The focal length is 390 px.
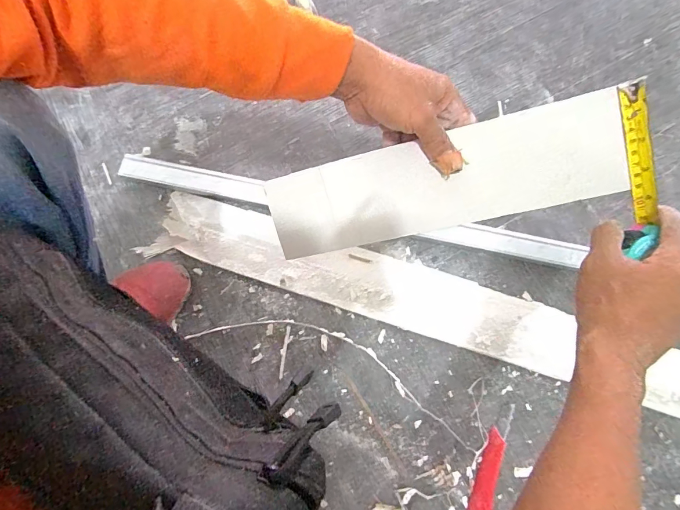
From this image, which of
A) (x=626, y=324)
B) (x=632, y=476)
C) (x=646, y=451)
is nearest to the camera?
(x=632, y=476)

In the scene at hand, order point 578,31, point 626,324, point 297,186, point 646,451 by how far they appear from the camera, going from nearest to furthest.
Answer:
point 626,324 → point 297,186 → point 646,451 → point 578,31

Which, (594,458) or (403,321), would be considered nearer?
(594,458)

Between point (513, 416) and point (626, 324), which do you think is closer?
point (626, 324)

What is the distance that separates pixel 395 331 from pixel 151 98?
57.0cm

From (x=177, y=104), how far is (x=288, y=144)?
8.01 inches

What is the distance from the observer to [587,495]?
24.4cm

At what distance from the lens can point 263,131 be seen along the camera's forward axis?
0.667m

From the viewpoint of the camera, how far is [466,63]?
0.693m

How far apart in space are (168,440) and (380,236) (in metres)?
0.286

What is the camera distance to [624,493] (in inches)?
9.39

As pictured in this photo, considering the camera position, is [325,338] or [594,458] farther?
[325,338]

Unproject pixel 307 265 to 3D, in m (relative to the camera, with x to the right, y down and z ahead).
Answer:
(-0.052, 0.016, 0.612)

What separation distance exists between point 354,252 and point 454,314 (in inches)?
7.21

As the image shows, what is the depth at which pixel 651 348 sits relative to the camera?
0.945 ft

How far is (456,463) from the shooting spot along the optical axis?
564 mm

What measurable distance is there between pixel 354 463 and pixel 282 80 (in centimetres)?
51.8

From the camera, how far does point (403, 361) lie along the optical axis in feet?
1.948

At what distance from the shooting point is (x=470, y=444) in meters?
0.569

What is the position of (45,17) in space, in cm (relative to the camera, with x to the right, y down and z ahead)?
(-17.3, -14.0, 22.8)

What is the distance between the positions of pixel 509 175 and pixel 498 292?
11.70 inches

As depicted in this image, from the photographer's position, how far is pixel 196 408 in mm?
204

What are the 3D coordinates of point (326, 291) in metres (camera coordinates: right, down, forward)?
(-0.021, 0.058, 0.607)
